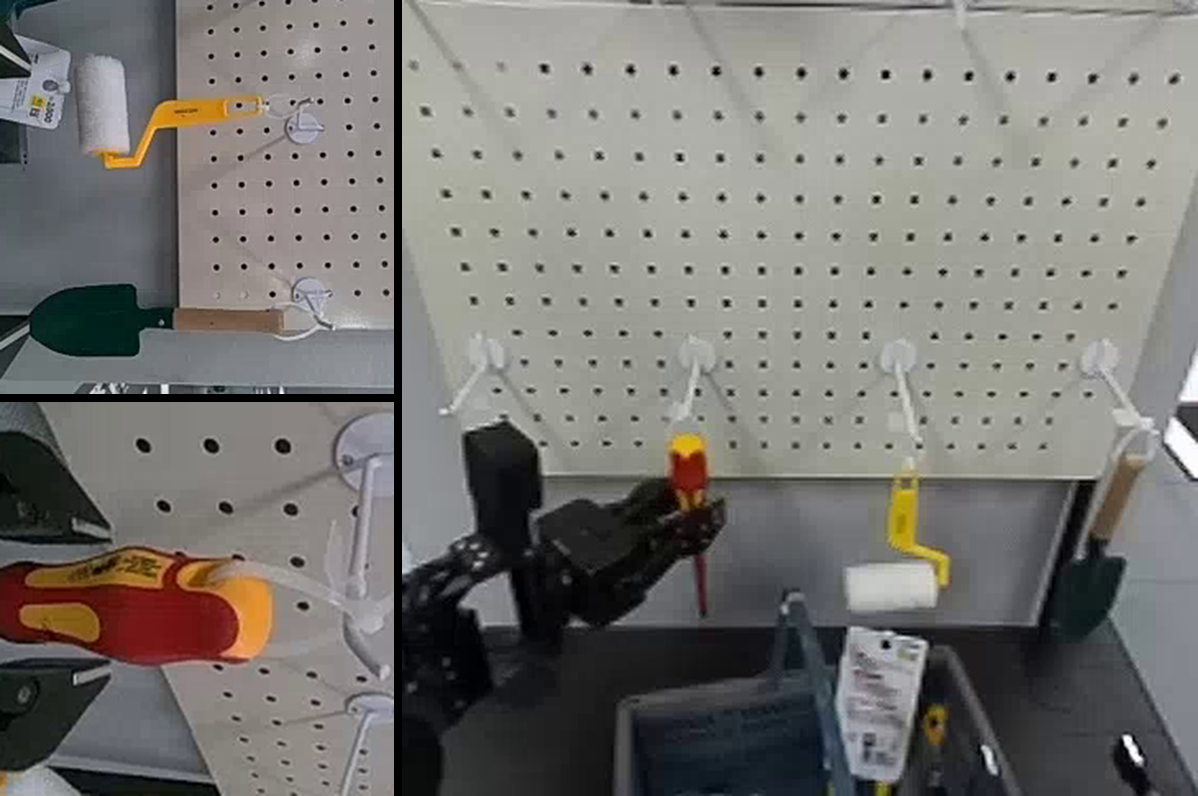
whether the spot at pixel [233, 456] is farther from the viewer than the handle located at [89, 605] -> yes
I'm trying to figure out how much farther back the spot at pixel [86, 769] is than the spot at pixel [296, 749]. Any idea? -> 22 cm farther.
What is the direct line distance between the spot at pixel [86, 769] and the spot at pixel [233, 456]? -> My estimate is 47 cm.
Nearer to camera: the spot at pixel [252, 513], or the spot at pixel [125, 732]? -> That's the spot at pixel [252, 513].
